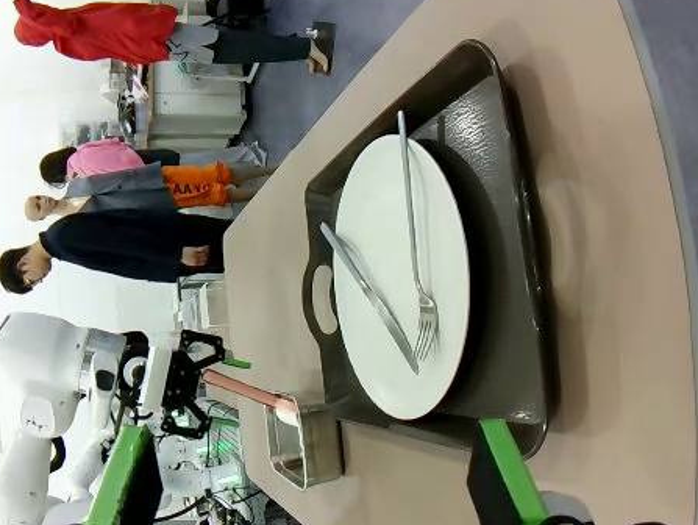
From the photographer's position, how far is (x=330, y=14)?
264.7cm

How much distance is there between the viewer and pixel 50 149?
481.3 centimetres

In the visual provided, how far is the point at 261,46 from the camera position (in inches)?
102.65

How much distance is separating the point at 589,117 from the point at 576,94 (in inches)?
0.73

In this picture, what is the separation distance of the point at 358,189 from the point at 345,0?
7.285 feet

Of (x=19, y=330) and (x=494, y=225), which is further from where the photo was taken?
(x=19, y=330)

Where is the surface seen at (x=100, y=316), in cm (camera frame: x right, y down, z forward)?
(-220.9, 46.7, 470.0)

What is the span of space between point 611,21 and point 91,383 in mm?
632

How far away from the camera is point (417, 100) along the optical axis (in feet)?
1.526

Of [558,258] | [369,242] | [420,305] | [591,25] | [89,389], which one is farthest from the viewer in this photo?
[89,389]

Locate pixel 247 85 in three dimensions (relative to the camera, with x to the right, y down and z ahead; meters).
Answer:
(-0.830, -1.476, 4.496)

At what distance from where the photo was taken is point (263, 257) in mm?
1010

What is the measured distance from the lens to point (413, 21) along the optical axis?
50.2cm

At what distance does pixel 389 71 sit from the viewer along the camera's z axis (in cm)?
54.5

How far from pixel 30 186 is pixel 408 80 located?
5136 millimetres

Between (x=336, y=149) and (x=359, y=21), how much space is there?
1914 millimetres

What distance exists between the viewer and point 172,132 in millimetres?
4419

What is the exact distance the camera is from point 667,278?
0.893 ft

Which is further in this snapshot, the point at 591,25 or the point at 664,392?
the point at 591,25

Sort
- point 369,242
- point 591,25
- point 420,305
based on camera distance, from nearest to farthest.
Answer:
point 591,25 → point 420,305 → point 369,242

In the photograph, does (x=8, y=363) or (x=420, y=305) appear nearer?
(x=420, y=305)

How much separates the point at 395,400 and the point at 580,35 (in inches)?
14.09

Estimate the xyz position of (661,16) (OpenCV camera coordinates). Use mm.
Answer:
(702, -556, 1054)
